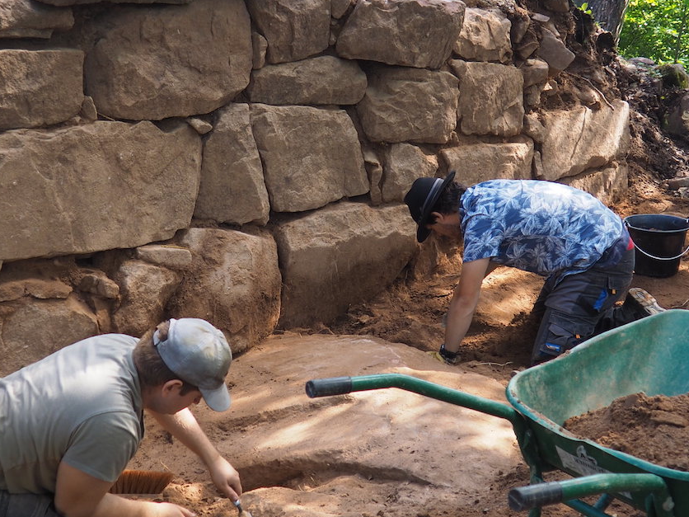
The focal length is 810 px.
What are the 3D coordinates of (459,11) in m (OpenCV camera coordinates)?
(0.71, -1.52, 4.89)

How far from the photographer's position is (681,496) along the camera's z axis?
207cm

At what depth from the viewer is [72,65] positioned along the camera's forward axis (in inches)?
138

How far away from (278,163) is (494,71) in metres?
1.90

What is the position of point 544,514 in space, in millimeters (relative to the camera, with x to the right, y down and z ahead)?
(692, 882, 2856)

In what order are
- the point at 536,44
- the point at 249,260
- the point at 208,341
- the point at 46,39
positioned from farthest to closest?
the point at 536,44, the point at 249,260, the point at 46,39, the point at 208,341

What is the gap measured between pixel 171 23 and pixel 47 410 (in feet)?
6.58

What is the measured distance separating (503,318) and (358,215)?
1102mm

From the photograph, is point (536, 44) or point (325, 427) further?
point (536, 44)

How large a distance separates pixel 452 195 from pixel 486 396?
1066 mm

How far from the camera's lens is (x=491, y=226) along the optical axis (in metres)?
4.07

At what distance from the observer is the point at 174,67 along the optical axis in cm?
380

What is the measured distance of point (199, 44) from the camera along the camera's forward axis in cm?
388

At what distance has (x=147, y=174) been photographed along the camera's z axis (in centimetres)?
383

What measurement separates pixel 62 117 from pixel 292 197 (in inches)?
53.4

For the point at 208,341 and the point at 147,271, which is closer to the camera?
the point at 208,341

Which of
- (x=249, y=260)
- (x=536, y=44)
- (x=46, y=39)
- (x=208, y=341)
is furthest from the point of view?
(x=536, y=44)

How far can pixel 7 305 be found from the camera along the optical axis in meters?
3.51

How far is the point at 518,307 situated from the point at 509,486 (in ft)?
7.25

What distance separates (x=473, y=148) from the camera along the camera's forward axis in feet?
17.6

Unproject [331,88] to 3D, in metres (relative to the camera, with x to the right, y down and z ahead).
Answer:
(-0.07, -0.96, 4.51)

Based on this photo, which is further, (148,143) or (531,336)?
(531,336)

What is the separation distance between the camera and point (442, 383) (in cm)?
376
